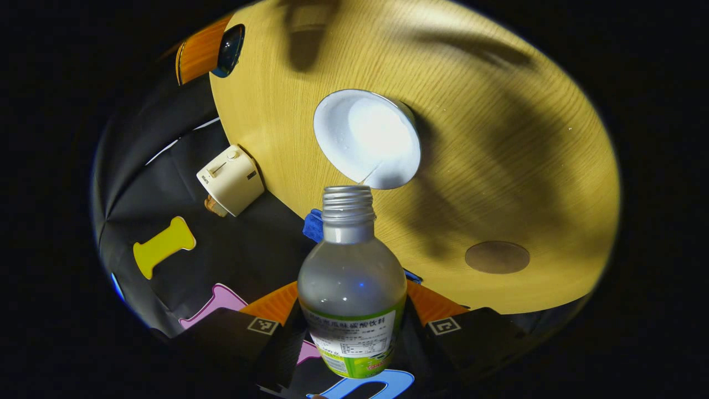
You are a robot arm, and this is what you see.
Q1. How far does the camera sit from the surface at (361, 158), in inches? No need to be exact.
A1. About 5 inches

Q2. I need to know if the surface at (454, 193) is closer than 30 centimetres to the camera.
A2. Yes

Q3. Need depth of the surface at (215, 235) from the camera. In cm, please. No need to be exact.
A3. About 41 centimetres

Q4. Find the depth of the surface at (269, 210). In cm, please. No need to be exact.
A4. About 54 centimetres

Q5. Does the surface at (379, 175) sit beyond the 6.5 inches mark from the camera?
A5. No

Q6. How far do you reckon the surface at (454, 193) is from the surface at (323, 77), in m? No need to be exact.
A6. About 0.17 metres

